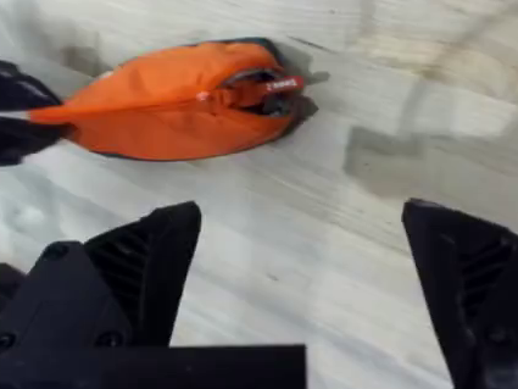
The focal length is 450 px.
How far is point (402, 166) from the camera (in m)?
0.337
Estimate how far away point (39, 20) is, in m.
0.450
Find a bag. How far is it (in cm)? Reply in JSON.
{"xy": [167, 114], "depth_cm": 31.2}
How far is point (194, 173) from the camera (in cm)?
42.1
